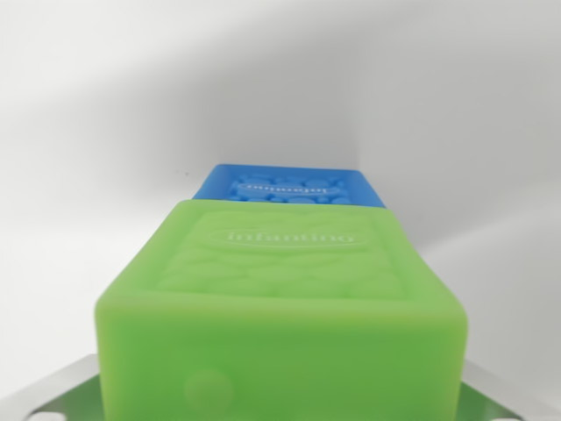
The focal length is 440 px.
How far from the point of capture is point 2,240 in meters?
0.173

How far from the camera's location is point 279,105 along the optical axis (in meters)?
0.156

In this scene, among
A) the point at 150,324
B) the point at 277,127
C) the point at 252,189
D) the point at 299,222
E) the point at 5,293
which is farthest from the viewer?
the point at 5,293

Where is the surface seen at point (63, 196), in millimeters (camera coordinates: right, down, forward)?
(-84, -6, 167)

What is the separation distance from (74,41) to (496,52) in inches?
5.57

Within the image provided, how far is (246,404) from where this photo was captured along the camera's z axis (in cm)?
6.9

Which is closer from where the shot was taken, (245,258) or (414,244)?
(245,258)

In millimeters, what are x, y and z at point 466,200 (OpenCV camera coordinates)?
(66, -4, 165)

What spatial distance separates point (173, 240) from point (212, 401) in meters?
0.031

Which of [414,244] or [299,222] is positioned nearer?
[299,222]

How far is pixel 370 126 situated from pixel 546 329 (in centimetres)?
11.0

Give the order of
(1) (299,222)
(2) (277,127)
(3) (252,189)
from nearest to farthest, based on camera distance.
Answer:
1. (1) (299,222)
2. (3) (252,189)
3. (2) (277,127)

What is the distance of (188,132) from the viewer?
15.9cm

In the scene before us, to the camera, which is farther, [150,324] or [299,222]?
[299,222]

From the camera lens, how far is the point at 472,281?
175 mm

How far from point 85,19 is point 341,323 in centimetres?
13.7

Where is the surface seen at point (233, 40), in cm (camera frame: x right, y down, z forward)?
(-1.8, -5.7, 15.0)

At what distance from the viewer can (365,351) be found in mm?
67

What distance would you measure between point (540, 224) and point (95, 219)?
0.550 feet

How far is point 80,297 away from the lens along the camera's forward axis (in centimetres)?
18.0

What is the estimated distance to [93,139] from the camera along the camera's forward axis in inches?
6.32

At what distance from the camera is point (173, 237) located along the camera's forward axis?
3.42 inches
